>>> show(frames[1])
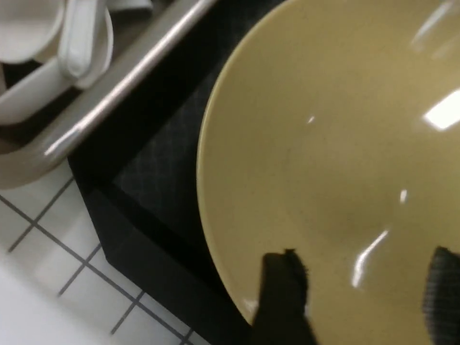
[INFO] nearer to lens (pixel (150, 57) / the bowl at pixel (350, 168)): pixel (150, 57)
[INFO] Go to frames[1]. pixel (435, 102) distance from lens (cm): 29.3
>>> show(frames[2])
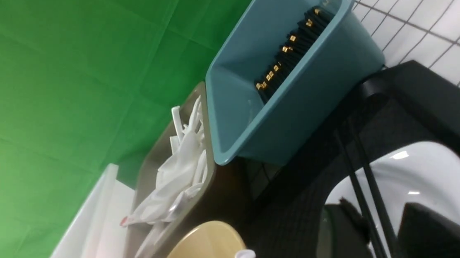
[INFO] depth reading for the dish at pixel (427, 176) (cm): 26.5
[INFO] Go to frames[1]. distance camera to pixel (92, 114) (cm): 19.7
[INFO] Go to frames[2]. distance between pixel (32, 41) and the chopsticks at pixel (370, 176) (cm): 56.6
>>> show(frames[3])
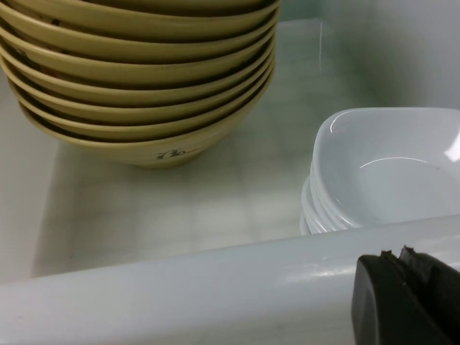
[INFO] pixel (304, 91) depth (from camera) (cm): 47.4
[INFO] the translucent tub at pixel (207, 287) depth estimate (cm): 14.9
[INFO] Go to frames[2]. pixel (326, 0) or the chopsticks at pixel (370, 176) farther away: pixel (326, 0)
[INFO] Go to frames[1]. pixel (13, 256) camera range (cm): 26.1
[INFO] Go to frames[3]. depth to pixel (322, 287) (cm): 14.7
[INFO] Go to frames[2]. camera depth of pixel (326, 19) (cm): 54.9
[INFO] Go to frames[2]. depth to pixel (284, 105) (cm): 38.6
